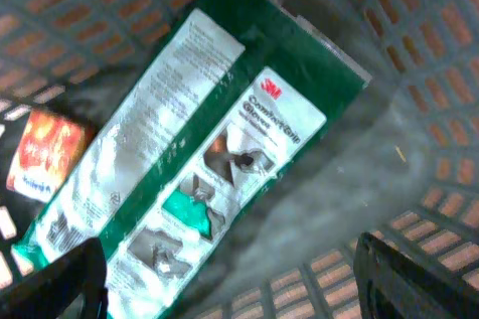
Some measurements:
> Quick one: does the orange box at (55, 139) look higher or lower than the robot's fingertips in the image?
The orange box at (55, 139) is higher in the image.
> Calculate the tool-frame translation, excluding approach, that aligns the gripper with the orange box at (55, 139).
The alignment correction needed for the orange box at (55, 139) in the tool frame is 6 inches to the left and 2 inches down.
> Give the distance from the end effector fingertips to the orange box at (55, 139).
The straight-line distance between the gripper tips and the orange box at (55, 139) is 9 inches.
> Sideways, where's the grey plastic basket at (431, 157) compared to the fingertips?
To be in line with the grey plastic basket at (431, 157), the fingertips should slide 6 inches to the right.
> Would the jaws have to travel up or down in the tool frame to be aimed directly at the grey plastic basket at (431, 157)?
For pointing at the grey plastic basket at (431, 157), the required vertical shift in the gripper's own frame is down.
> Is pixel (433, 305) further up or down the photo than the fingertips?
Pixel (433, 305) is further down in the photo.
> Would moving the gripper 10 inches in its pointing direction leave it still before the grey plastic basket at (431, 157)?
nope
